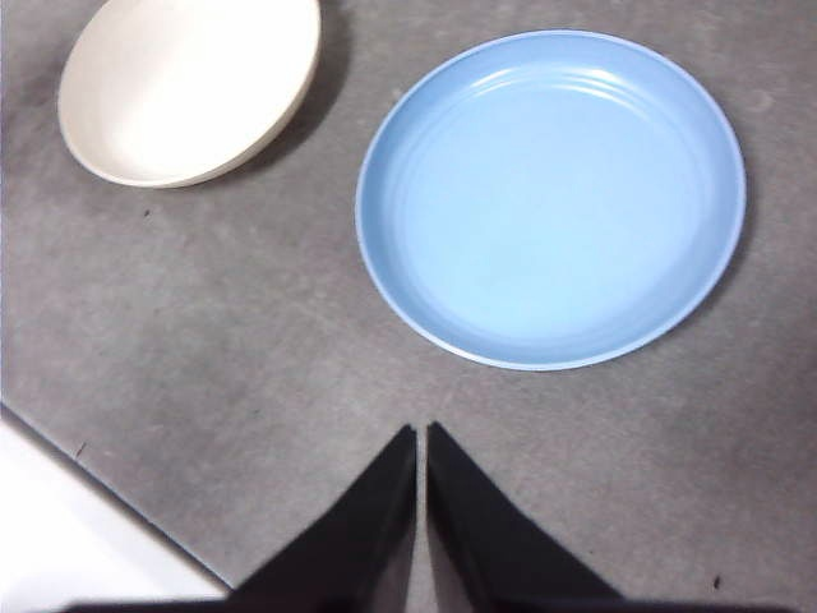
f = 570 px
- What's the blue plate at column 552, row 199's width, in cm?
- ~20.0 centimetres
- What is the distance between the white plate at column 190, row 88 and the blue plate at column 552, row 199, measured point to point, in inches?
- ~10.7 inches
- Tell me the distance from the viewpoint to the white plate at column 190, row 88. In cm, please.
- ~41.4 centimetres
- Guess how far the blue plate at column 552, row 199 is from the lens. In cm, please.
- ~32.4 centimetres
